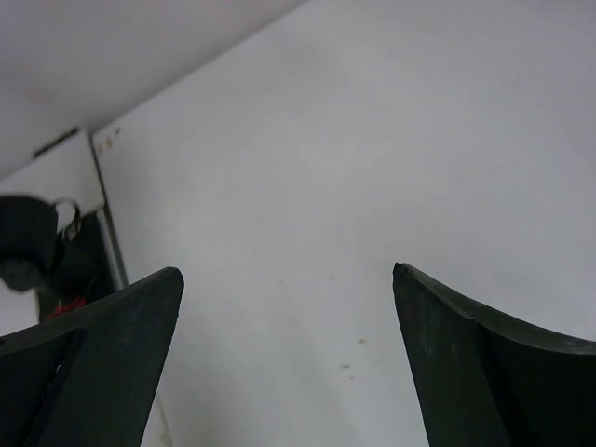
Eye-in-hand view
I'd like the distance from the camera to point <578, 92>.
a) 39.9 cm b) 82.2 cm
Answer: a) 39.9 cm
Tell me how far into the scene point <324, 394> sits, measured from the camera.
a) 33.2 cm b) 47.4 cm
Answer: a) 33.2 cm
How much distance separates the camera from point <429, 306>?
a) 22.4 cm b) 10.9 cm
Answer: b) 10.9 cm
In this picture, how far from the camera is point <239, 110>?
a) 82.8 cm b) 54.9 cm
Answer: b) 54.9 cm
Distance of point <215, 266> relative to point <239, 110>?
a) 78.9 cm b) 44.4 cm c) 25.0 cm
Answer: c) 25.0 cm
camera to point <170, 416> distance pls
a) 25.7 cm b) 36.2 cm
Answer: b) 36.2 cm
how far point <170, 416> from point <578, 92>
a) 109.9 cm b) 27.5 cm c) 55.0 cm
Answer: c) 55.0 cm
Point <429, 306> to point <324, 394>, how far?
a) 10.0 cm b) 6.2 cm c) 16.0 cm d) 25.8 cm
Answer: d) 25.8 cm
